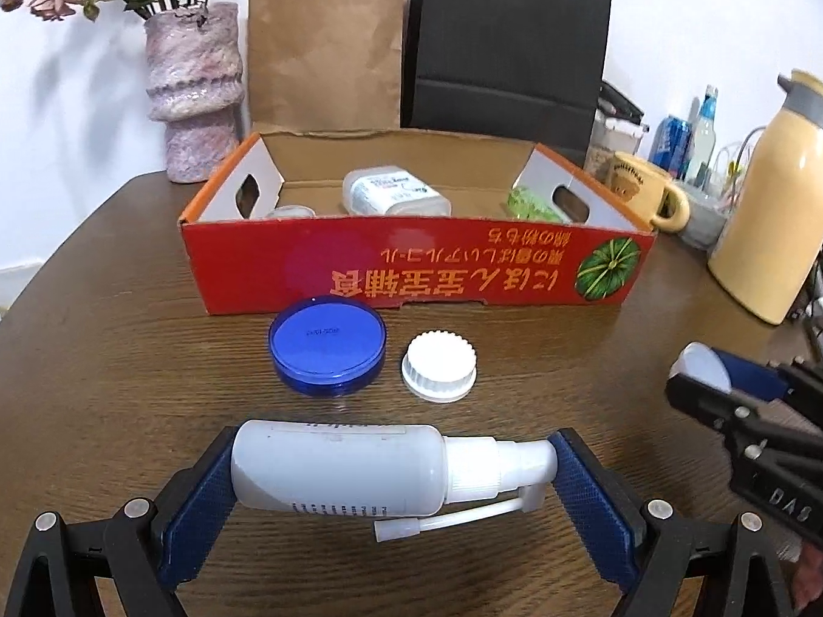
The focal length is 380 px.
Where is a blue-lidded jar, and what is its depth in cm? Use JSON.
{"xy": [327, 345], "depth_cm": 19.7}
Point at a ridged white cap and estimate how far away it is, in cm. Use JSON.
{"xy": [438, 369], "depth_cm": 18.8}
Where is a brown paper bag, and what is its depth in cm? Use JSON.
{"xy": [324, 43], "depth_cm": 35.9}
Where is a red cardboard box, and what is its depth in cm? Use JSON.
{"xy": [249, 265], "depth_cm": 20.5}
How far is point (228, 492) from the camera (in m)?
0.089
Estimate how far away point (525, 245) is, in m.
0.219
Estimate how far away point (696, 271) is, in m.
0.343
